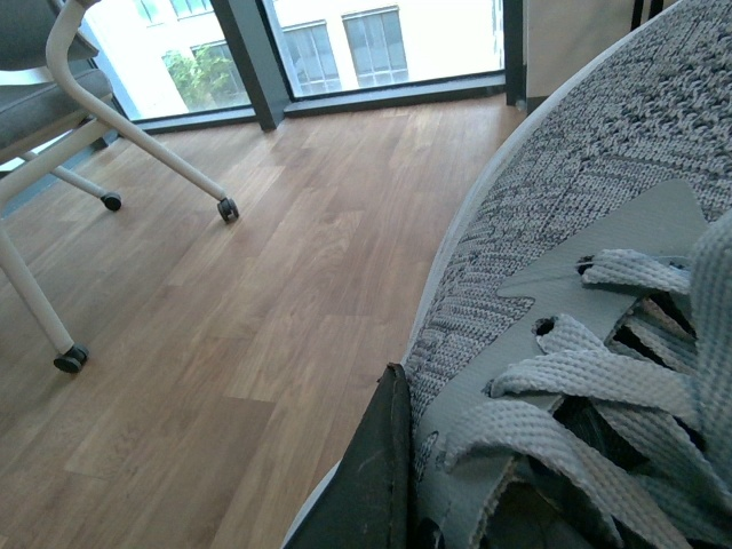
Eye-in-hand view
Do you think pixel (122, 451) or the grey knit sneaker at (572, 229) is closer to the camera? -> grey knit sneaker at (572, 229)
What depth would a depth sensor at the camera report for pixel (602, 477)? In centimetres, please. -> 6.3
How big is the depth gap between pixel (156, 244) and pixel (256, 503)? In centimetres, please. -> 66.6
